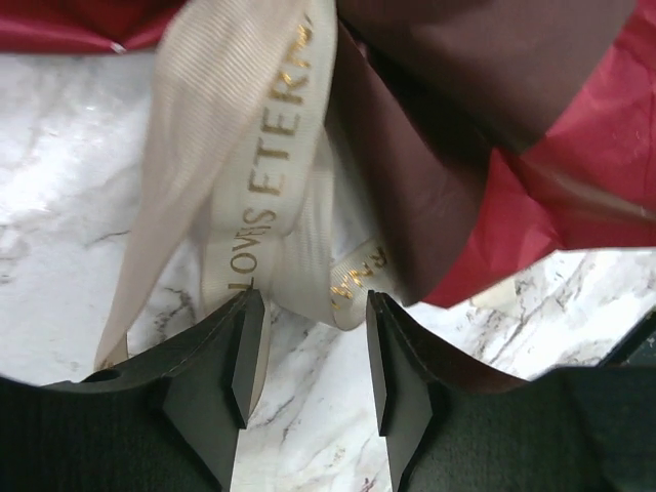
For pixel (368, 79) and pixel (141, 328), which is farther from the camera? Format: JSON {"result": "pixel (141, 328)"}
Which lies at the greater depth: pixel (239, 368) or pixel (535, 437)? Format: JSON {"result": "pixel (239, 368)"}
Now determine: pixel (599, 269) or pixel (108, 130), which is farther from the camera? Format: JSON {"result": "pixel (599, 269)"}
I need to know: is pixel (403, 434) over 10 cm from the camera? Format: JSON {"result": false}
